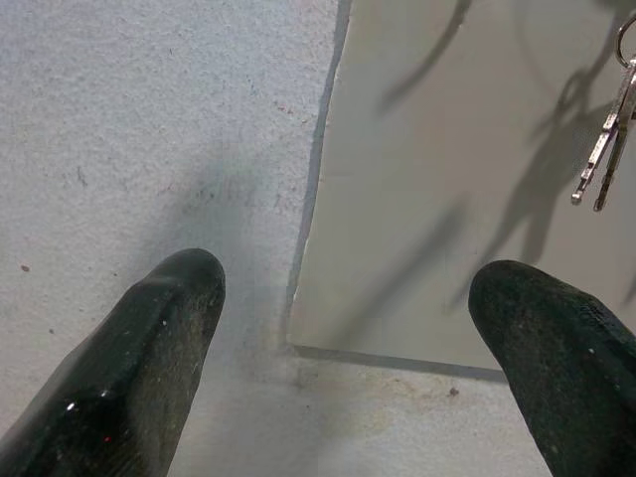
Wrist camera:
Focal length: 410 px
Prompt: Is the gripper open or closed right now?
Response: It's open

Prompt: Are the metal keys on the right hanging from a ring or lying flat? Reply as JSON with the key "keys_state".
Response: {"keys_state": "hanging from a ring"}

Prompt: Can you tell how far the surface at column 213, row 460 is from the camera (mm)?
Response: 221

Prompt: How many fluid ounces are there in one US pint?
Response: 16 fluid ounces

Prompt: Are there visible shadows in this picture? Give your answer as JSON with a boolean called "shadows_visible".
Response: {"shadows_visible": true}

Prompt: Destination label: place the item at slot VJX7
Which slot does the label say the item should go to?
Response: VJX7

